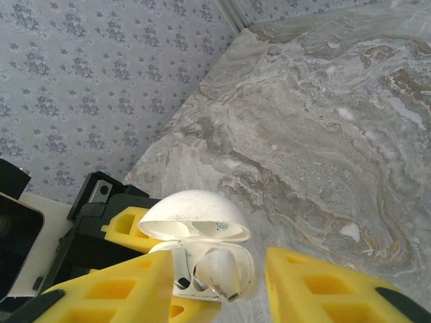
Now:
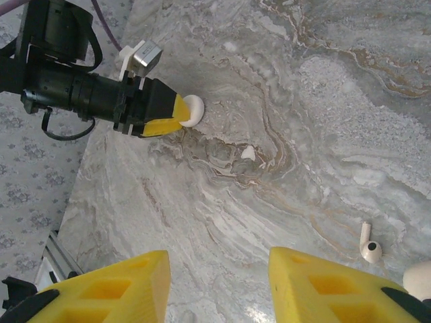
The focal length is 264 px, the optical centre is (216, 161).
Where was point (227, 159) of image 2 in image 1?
[321, 228]
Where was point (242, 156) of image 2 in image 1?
[342, 232]
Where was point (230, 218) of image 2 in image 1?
hidden
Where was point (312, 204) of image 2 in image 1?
out of view
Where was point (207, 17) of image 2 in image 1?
[321, 77]
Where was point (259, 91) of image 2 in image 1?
[376, 170]
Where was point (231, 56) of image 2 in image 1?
[345, 123]
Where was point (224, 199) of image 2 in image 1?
hidden
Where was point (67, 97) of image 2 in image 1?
moved
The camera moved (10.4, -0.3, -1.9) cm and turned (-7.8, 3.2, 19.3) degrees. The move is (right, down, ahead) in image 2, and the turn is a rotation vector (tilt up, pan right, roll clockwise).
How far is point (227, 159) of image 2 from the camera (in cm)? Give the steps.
In image 1: (321, 228)
Lens distortion: small
With the camera's turn undone = (321, 228) rotated by (7.8, -3.2, -19.3) degrees = (313, 156)
Parallax in x = 313 − 227 = 86 px
Pixels from centre = 313 − 216 = 97 px
Depth = (focal length × move right − pixels from centre × move ahead) / parallax = (264 × 10.4 − 97 × (-1.9)) / 86 = (2745.6 − (-184.3)) / 86 = 2929.9 / 86 = 34.1 cm
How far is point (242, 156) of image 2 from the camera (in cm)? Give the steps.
In image 1: (342, 232)
Lens distortion: small
With the camera's turn undone = (342, 232) rotated by (7.8, -3.2, -19.3) degrees = (332, 153)
Parallax in x = 332 − 242 = 90 px
Pixels from centre = 332 − 216 = 116 px
Depth = (focal length × move right − pixels from centre × move ahead) / parallax = (264 × 10.4 − 116 × (-1.9)) / 90 = (2745.6 − (-220.4)) / 90 = 2966 / 90 = 33.0 cm
